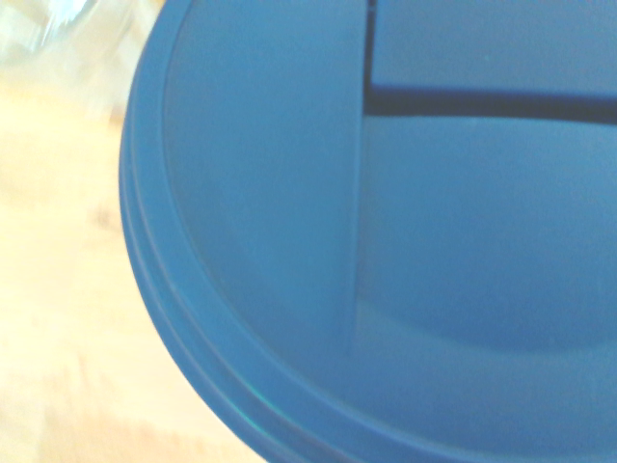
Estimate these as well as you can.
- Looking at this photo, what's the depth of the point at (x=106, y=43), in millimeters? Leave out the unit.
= 341
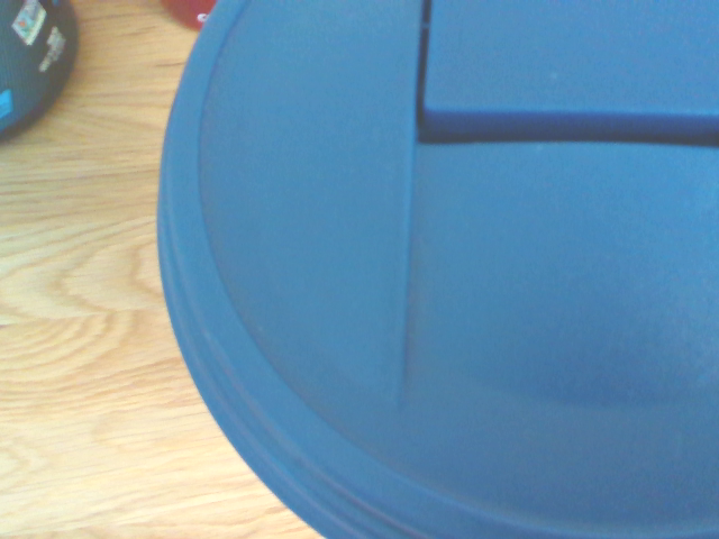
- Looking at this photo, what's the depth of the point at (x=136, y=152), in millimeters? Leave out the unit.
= 370
